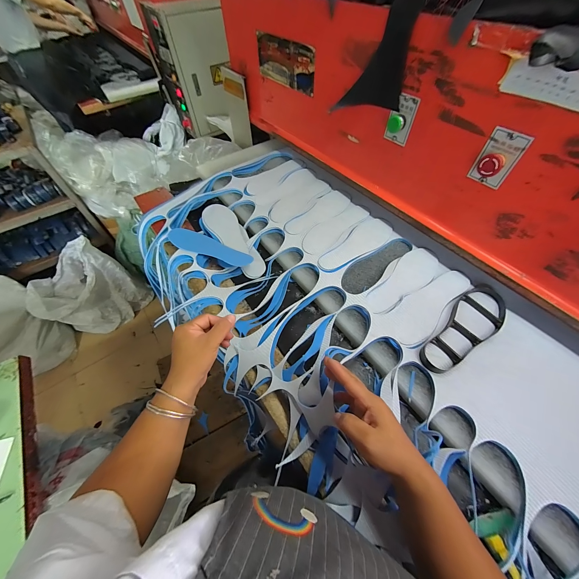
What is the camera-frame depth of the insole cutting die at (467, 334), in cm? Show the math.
Edges: (419, 361), (499, 296)
Actual span across the line of sight ≈ 21.4 cm
Span in the image = √((499 - 419)² + (361 - 296)²) = 103 px
Focal length ≈ 240 px
Depth = focal length × actual span / span in the image = 240 × 21.4 / 103 = 49.9 cm
